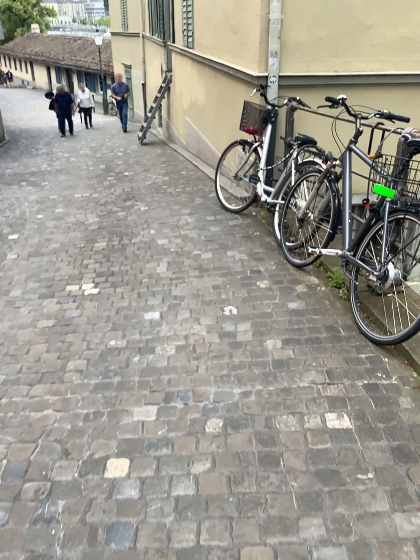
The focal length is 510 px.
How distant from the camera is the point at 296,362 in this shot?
2548 millimetres

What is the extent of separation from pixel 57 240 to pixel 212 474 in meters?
3.12

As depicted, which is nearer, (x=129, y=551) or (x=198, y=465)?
(x=129, y=551)

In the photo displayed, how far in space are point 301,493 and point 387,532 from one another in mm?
296

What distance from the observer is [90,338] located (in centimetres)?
286

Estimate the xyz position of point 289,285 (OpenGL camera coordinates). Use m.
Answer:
(0.53, -0.04, -3.40)

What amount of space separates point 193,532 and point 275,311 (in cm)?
158

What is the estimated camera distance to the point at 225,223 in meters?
4.69

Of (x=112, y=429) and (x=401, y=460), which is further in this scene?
(x=112, y=429)

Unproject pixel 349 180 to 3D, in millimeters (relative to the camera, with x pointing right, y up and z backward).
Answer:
(841, 602, -3083)

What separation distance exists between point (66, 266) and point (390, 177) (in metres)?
2.38

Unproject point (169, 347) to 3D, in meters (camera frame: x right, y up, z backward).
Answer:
(-0.21, -0.36, -2.73)

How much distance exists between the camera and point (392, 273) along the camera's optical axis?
272cm

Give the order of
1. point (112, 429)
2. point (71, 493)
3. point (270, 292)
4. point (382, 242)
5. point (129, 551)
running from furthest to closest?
1. point (270, 292)
2. point (382, 242)
3. point (112, 429)
4. point (71, 493)
5. point (129, 551)

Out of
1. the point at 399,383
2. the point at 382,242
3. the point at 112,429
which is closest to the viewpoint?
the point at 112,429

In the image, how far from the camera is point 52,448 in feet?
6.76

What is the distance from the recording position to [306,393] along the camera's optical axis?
231cm

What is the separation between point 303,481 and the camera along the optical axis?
1.84m

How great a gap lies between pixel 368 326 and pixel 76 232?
9.41 feet

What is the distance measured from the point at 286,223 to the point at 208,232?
0.69 metres

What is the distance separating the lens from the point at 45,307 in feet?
10.7

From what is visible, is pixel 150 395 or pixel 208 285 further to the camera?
pixel 208 285

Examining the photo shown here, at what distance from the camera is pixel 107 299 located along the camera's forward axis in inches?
130
